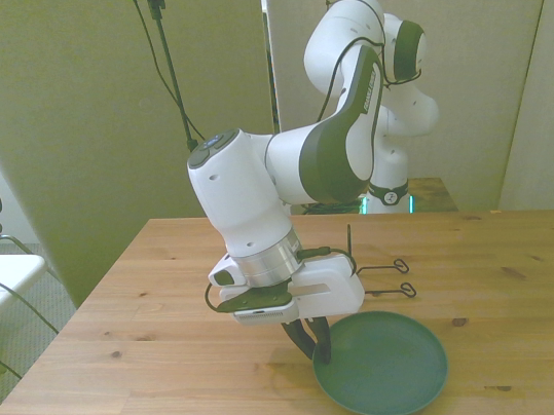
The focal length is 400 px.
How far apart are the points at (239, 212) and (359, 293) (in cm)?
18.1
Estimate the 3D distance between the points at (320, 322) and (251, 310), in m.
0.099
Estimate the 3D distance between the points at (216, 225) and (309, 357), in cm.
25.2
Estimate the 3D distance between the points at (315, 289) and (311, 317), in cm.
5.8
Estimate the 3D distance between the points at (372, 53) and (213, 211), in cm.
31.2
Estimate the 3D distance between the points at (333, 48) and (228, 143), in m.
0.245
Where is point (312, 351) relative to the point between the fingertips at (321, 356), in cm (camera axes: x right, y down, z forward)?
-1.2, -0.7, 0.1
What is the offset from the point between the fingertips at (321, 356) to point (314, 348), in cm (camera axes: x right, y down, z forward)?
-1.1, -1.1, 0.5
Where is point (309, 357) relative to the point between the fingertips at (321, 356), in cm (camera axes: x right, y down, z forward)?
-1.7, -0.1, -0.9
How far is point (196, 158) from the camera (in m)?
0.437
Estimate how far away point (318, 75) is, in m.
0.605
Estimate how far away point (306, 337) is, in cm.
59.6
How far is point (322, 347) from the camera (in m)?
0.575
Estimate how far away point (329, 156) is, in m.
0.442
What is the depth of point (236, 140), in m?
0.435
